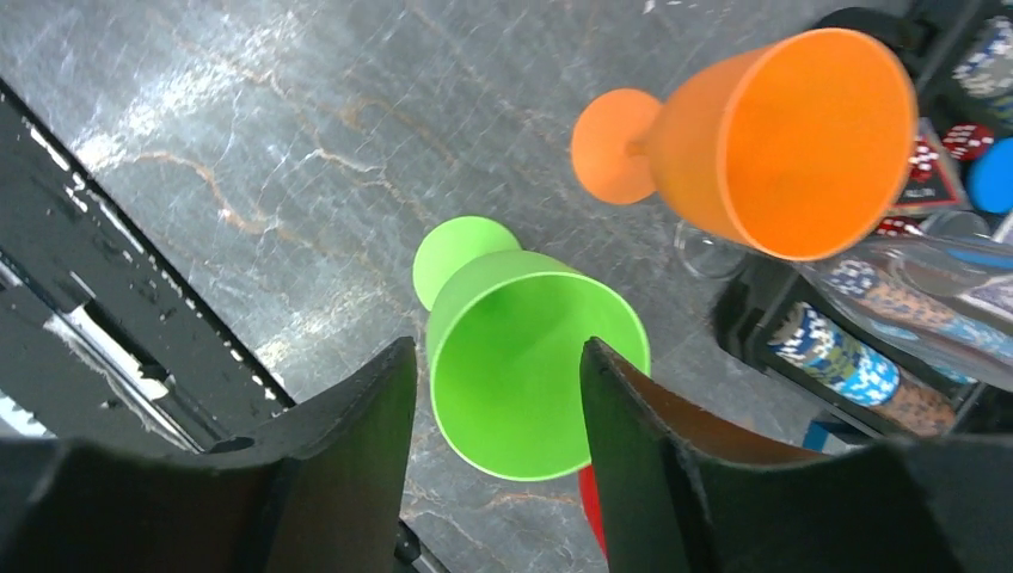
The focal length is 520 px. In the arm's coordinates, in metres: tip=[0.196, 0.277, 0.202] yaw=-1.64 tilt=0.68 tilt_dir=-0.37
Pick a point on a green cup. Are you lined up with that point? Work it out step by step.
Green cup: pixel (519, 309)
Spot straight below the gripper: (468, 300)
Error right in the image ~ 0.039 m
Error up in the image ~ -0.027 m
Image right, in the arm's axes = (cos(yaw), sin(yaw)) = (cos(-1.64), sin(-1.64)) = (-0.069, -0.998)
Image up, in the arm's axes = (-sin(yaw), cos(yaw)) = (0.998, -0.069)
Move = error right * image right + error up * image up = 0.039 * (-0.069, -0.998) + (-0.027) * (0.998, -0.069) = (-0.030, -0.037) m
Goal = tip + move = (0.196, 0.277) + (-0.030, -0.037) = (0.166, 0.240) m
Distance to move = sqrt((-0.030)**2 + (-0.037)**2) = 0.048 m
Lined up (within 0.02 m)? 0.048 >= 0.02, so no
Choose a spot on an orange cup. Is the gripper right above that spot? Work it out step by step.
Orange cup: pixel (768, 152)
Spot straight below the gripper: (468, 300)
Error right in the image ~ 0.160 m
Error up in the image ~ 0.056 m
Image right, in the arm's axes = (cos(yaw), sin(yaw)) = (cos(-1.64), sin(-1.64)) = (-0.069, -0.998)
Image up, in the arm's axes = (-sin(yaw), cos(yaw)) = (0.998, -0.069)
Move = error right * image right + error up * image up = 0.160 * (-0.069, -0.998) + 0.056 * (0.998, -0.069) = (0.045, -0.164) m
Goal = tip + move = (0.196, 0.277) + (0.045, -0.164) = (0.241, 0.113) m
Distance to move = sqrt(0.045**2 + (-0.164)**2) = 0.170 m
Lined up (within 0.02 m)? 0.170 >= 0.02, so no
